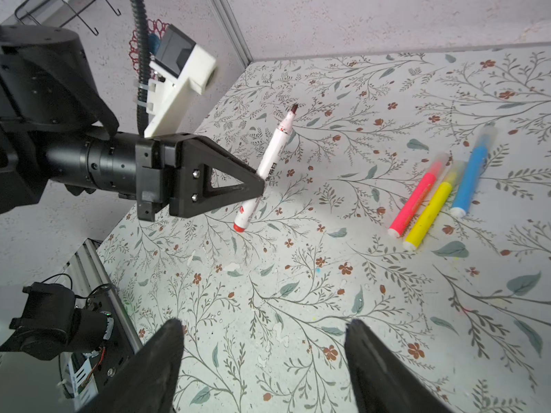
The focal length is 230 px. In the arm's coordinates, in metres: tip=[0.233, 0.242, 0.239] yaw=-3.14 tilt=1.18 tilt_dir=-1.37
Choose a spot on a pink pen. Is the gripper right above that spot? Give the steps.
Pink pen: at (401, 221)
Spot straight below the gripper: (354, 370)
Gap right in the picture ≈ 0.097 m
Gap up in the picture ≈ 0.146 m
Picture right, in the arm's axes = (cos(yaw), sin(yaw)) = (cos(-3.14), sin(-3.14)) = (-1.000, -0.002)
Picture up, in the arm's axes = (-sin(yaw), cos(yaw)) = (0.002, -1.000)
Move = gap right · picture right + gap up · picture up = 0.097 · (-1.000, -0.002) + 0.146 · (0.002, -1.000) = (-0.097, -0.146) m
Target = tip + move = (0.233, 0.242) + (-0.097, -0.146) = (0.136, 0.096) m
Distance to move = √((-0.097)² + (-0.146)²) = 0.175 m
Lined up (within 0.02 m)? 0.175 ≥ 0.02, so no
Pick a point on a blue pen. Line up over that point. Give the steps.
Blue pen: at (488, 132)
Spot straight below the gripper: (354, 370)
Gap right in the picture ≈ 0.232 m
Gap up in the picture ≈ 0.234 m
Picture right, in the arm's axes = (cos(yaw), sin(yaw)) = (cos(-3.14), sin(-3.14)) = (-1.000, -0.002)
Picture up, in the arm's axes = (-sin(yaw), cos(yaw)) = (0.002, -1.000)
Move = gap right · picture right + gap up · picture up = 0.232 · (-1.000, -0.002) + 0.234 · (0.002, -1.000) = (-0.232, -0.234) m
Target = tip + move = (0.233, 0.242) + (-0.232, -0.234) = (0.001, 0.008) m
Distance to move = √((-0.232)² + (-0.234)²) = 0.330 m
Lined up to begin with (within 0.02 m)? 0.330 ≥ 0.02, so no
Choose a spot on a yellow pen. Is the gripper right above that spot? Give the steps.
Yellow pen: at (454, 175)
Spot straight below the gripper: (354, 370)
Gap right in the picture ≈ 0.175 m
Gap up in the picture ≈ 0.190 m
Picture right, in the arm's axes = (cos(yaw), sin(yaw)) = (cos(-3.14), sin(-3.14)) = (-1.000, -0.002)
Picture up, in the arm's axes = (-sin(yaw), cos(yaw)) = (0.002, -1.000)
Move = gap right · picture right + gap up · picture up = 0.175 · (-1.000, -0.002) + 0.190 · (0.002, -1.000) = (-0.175, -0.190) m
Target = tip + move = (0.233, 0.242) + (-0.175, -0.190) = (0.058, 0.052) m
Distance to move = √((-0.175)² + (-0.190)²) = 0.258 m
Lined up (within 0.02 m)? 0.258 ≥ 0.02, so no
